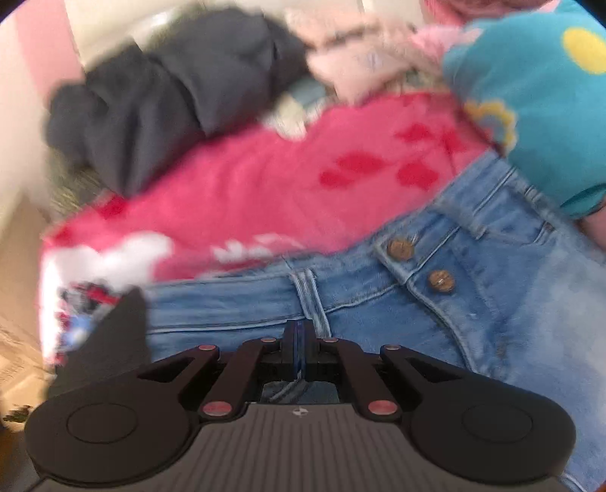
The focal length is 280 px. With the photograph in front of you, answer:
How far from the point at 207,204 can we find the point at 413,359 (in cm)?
24.2

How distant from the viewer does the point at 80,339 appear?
190 millimetres

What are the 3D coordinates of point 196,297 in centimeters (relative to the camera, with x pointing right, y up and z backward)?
(-6.7, -2.5, -17.5)

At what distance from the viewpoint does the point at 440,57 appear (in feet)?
1.240

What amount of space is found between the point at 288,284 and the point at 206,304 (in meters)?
0.055

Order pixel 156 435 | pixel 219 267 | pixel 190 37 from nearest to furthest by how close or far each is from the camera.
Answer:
pixel 156 435 < pixel 219 267 < pixel 190 37

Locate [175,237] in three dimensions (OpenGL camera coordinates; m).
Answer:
(-0.116, 0.020, -0.246)

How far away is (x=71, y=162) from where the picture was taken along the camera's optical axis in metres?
0.263

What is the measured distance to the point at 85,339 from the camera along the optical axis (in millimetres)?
189

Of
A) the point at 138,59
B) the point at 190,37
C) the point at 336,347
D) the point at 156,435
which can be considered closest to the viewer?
the point at 156,435

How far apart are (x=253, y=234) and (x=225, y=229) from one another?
0.037 m

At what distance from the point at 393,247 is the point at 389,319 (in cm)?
5.0

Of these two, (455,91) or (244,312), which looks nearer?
(244,312)

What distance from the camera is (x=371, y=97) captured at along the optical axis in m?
0.348

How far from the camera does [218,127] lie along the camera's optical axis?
12.02 inches

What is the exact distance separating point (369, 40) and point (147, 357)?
19.33 inches

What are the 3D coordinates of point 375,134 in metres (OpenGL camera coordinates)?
(0.089, 0.147, -0.305)

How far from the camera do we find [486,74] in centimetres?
20.5

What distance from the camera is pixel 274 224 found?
0.742 ft

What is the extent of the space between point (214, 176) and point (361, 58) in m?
0.266

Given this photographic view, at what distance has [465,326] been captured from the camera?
0.146m

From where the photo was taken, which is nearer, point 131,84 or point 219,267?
point 219,267
